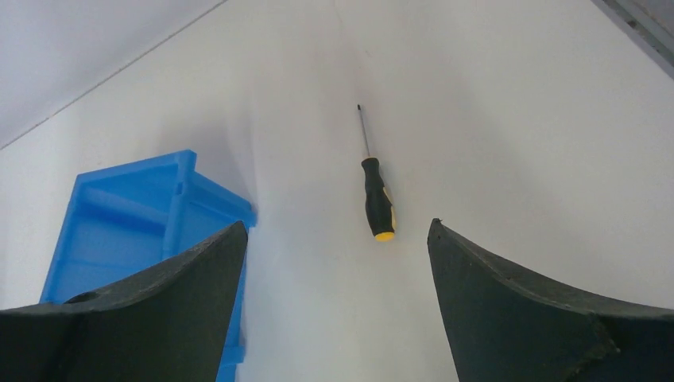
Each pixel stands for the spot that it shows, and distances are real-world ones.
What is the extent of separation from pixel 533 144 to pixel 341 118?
0.606ft

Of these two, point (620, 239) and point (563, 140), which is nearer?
point (620, 239)

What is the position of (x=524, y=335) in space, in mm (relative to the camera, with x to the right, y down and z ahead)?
(39, 31, 72)

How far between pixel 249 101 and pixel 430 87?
0.721 feet

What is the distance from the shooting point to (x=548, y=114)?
0.963ft

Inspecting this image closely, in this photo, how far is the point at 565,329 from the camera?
59 mm

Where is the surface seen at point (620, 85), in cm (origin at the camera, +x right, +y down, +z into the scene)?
(23.2, -8.7, 28.1)

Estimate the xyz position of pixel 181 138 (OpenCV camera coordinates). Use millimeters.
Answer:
(-208, -70, 448)

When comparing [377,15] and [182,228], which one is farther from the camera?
[377,15]

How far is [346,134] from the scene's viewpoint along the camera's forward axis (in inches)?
14.14

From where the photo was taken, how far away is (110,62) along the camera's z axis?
56.9 centimetres

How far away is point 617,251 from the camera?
0.810 ft

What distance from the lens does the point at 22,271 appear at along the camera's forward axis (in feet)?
1.578

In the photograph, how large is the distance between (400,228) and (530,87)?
173 mm

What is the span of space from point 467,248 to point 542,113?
24.7 cm

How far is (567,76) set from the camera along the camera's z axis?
0.297 m

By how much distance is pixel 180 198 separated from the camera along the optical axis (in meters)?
0.279

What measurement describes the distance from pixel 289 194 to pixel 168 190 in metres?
0.124

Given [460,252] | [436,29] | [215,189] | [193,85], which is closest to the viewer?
[460,252]

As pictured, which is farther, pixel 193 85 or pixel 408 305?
pixel 193 85

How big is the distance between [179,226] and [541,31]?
36.8cm

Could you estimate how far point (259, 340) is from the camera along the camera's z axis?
32.3 centimetres

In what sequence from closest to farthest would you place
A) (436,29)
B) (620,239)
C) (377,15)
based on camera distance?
1. (620,239)
2. (436,29)
3. (377,15)
